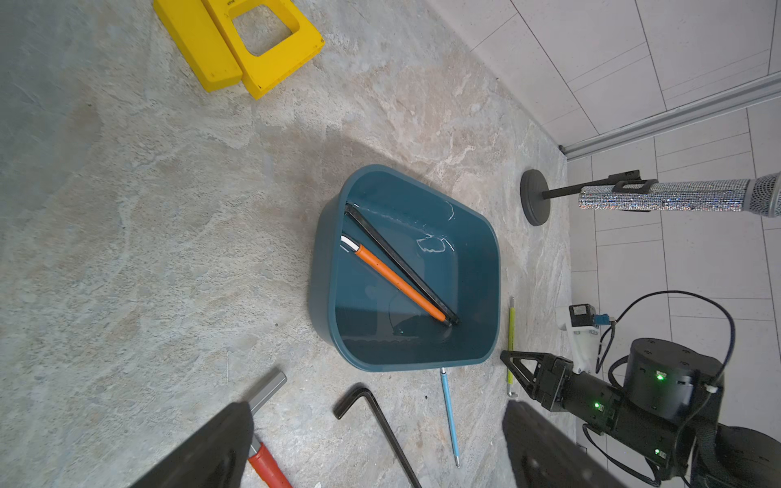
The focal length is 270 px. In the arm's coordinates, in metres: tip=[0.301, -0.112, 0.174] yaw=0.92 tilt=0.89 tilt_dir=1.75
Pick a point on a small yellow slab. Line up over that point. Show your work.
Small yellow slab: at (188, 22)
Where the gripper would land: (251, 347)
Offset right in the picture ≈ -0.061 m
Offset up in the picture ≈ 0.222 m
Picture right, in the arm's axes = (cos(yaw), sin(yaw)) = (cos(0.92), sin(0.92)) = (0.606, 0.796)
Picture up, in the arm's axes = (-sin(yaw), cos(yaw)) = (-0.796, 0.606)
Move = offset right · picture right + offset up · picture up = -0.061 · (0.606, 0.796) + 0.222 · (-0.796, 0.606) = (-0.214, 0.086) m
Target = tip + move = (0.301, -0.112) + (-0.214, 0.086) = (0.087, -0.026) m
Length of the move = √((-0.214)² + 0.086²) = 0.231 m
Lined up to begin with (within 0.02 m)? 0.231 ≥ 0.02, so no
